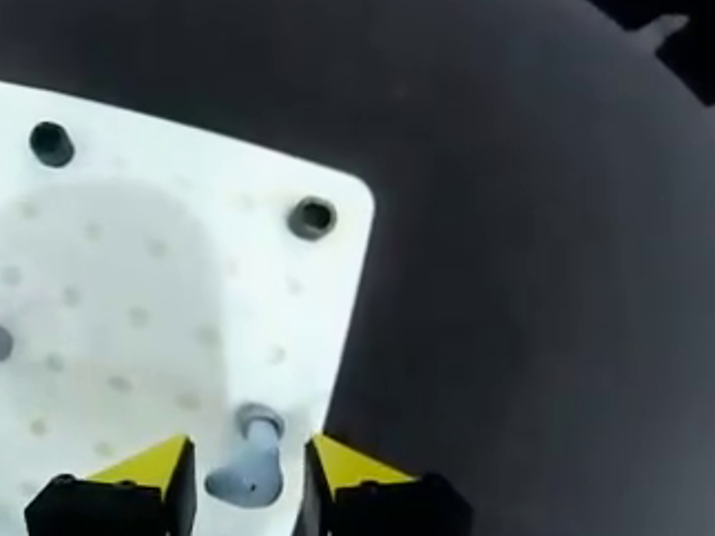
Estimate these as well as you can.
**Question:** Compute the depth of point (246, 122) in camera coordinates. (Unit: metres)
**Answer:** 0.142 metres

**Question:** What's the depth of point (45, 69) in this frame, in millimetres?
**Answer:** 120 millimetres

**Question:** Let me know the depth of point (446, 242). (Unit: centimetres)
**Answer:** 16.1 centimetres

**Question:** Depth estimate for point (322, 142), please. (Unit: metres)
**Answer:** 0.150 metres

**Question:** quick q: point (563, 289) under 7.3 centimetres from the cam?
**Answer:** no

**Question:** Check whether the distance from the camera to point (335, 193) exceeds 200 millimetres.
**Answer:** no

